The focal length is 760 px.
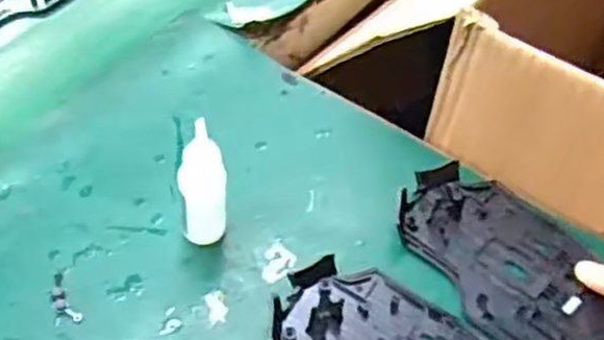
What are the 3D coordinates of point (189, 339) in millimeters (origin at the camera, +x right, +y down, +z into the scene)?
(-52, 77, 344)

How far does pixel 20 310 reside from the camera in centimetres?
34.5

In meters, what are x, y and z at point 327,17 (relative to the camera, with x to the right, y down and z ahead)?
(0.017, -0.104, 0.523)

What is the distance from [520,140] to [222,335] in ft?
0.606

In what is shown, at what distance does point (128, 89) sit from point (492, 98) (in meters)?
0.203

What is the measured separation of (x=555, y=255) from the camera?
381mm

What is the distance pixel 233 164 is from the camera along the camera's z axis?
41.7 cm

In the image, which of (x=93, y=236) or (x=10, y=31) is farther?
(x=10, y=31)

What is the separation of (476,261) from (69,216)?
0.671 ft

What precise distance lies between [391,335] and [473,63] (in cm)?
14.5

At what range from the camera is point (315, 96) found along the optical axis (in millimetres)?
450

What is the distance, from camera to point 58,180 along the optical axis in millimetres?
396

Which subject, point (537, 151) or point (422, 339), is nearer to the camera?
point (422, 339)

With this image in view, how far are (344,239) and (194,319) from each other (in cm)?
8.6

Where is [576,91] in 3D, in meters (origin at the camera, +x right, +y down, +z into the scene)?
(0.129, -0.037, 0.370)

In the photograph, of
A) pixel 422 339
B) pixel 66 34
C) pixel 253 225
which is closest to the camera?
pixel 422 339

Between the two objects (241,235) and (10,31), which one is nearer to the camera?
(241,235)

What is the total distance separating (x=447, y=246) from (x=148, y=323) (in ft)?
0.493

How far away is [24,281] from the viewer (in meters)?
0.355

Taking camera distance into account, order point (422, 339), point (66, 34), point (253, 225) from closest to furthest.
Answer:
1. point (422, 339)
2. point (253, 225)
3. point (66, 34)

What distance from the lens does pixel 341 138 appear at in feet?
1.424

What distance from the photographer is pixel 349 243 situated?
0.382 metres

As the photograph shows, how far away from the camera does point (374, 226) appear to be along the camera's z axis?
391 millimetres
